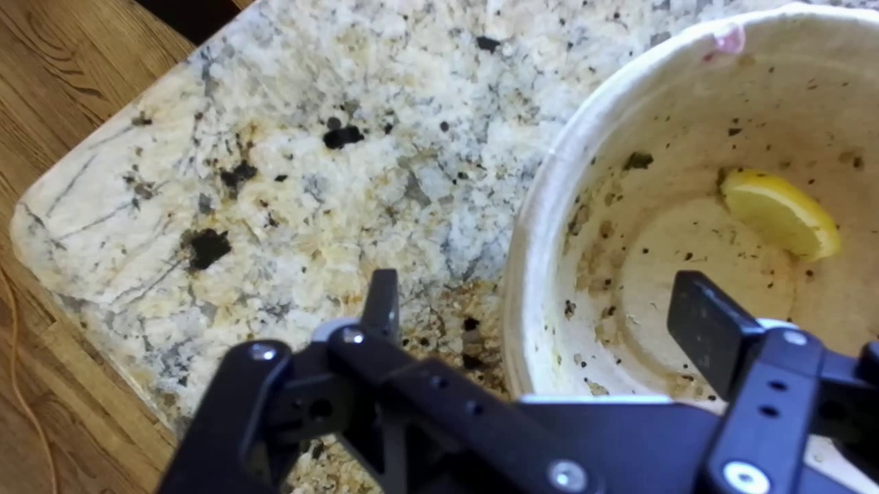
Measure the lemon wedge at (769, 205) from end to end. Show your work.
True size ≈ 5.6 cm
Edge pixels: (725, 176), (837, 251)
Apparent size = √((837 - 725)² + (251 - 176)²) = 135 px
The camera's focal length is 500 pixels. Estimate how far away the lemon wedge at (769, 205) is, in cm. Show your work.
Depth = focal length · true size / apparent size = 500 · 5.6 / 135 = 20.7 cm
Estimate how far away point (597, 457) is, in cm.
7.8
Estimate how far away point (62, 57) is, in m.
1.09
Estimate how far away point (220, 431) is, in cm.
8.4
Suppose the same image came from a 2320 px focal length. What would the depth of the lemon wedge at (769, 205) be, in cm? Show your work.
Depth = focal length · true size / apparent size = 2320 · 5.6 / 135 = 96.2 cm
